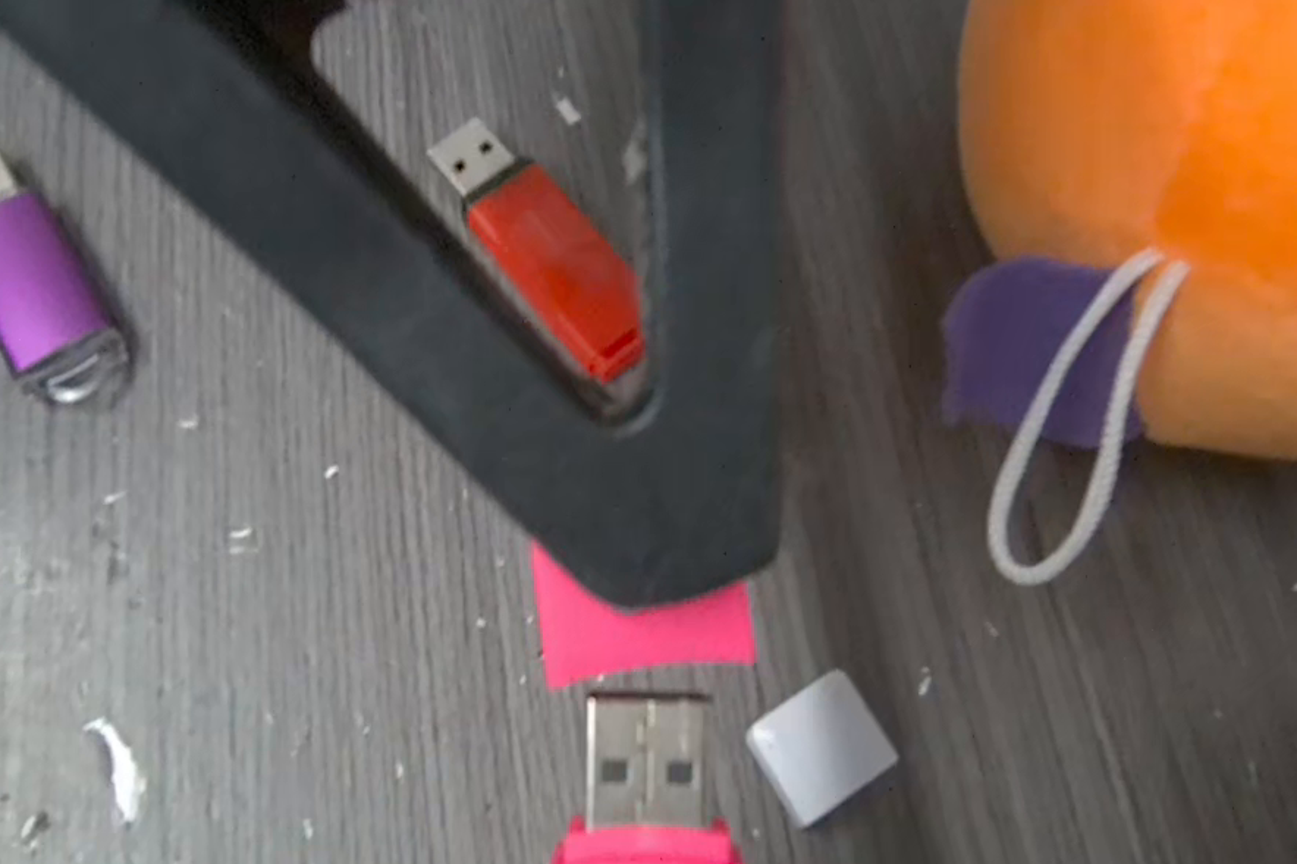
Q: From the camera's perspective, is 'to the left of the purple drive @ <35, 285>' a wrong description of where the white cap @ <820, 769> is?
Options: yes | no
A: yes
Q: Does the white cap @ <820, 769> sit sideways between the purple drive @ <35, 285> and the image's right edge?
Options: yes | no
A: yes
